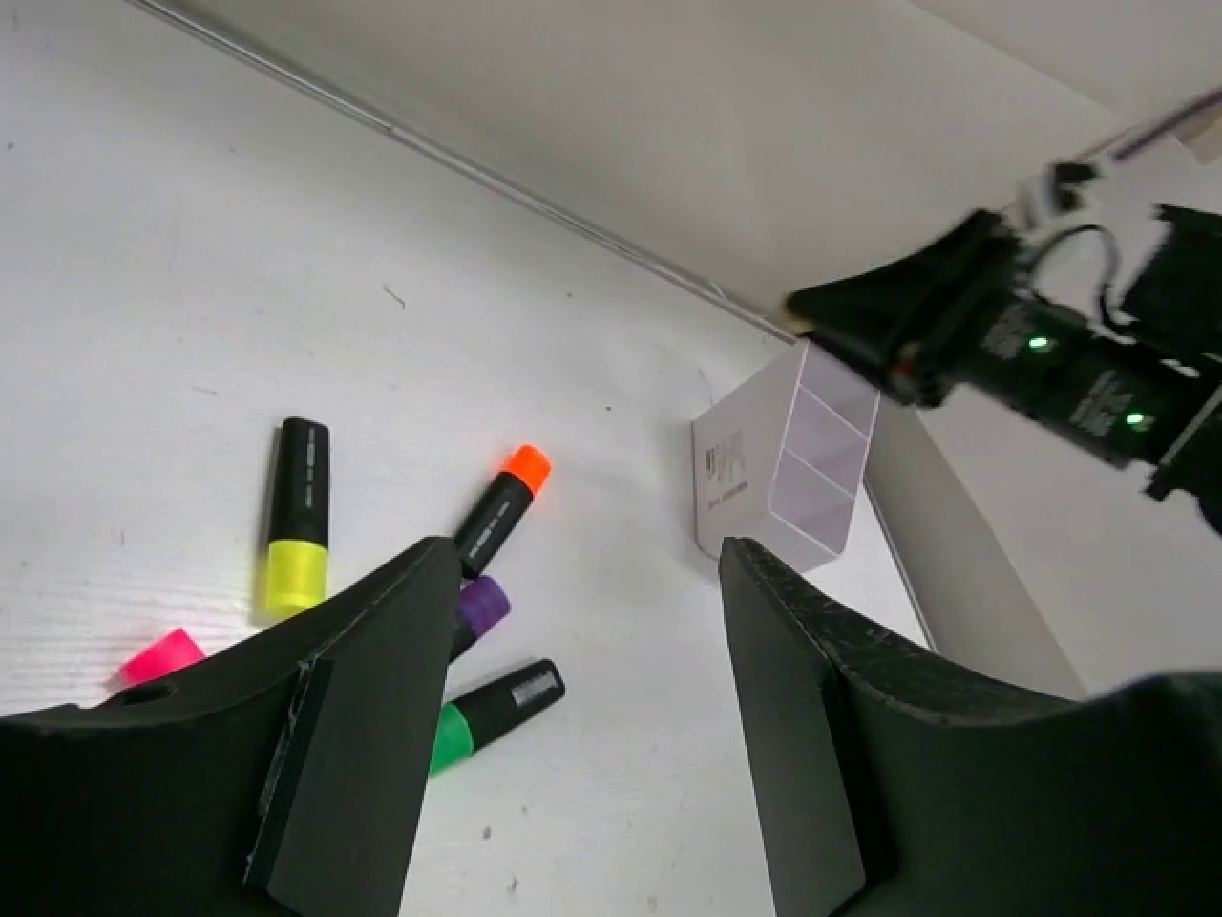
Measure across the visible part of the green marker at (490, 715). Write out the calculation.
Physical span ≈ 2.6 cm
Endpoints: (477, 690), (501, 736)
Span in pixels = √((501 − 477)² + (736 − 690)²) = 52 px
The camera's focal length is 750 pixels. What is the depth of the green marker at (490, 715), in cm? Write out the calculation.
Depth = focal length × physical span ÷ span in pixels = 750 × 2.6 ÷ 52 = 37.5 cm
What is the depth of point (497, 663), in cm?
40.3
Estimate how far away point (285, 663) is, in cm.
8.4
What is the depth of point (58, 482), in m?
0.300
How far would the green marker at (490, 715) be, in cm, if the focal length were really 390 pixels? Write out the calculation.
Depth = focal length × physical span ÷ span in pixels = 390 × 2.6 ÷ 52 = 19.5 cm
